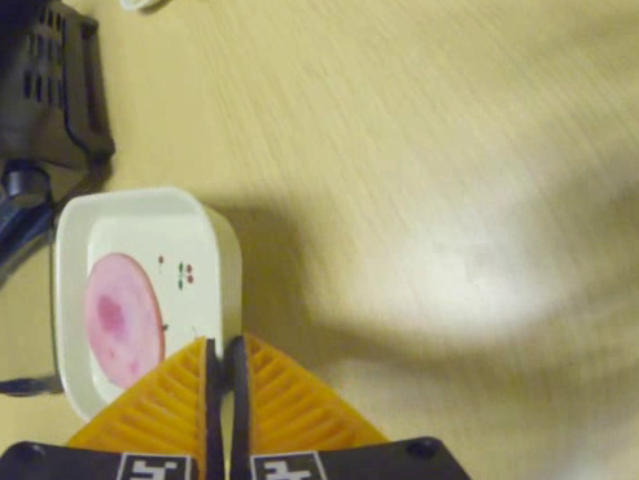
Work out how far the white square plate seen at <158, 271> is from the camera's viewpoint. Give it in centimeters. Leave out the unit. 18.4
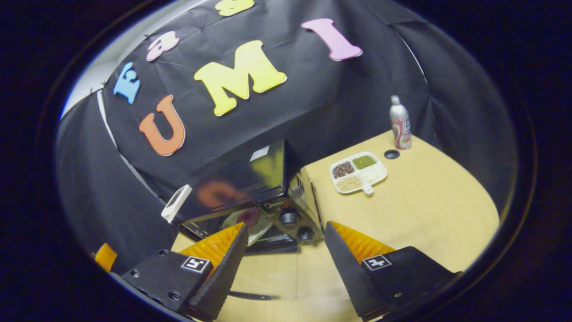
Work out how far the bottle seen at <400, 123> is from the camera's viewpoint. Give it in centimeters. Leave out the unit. 34.9
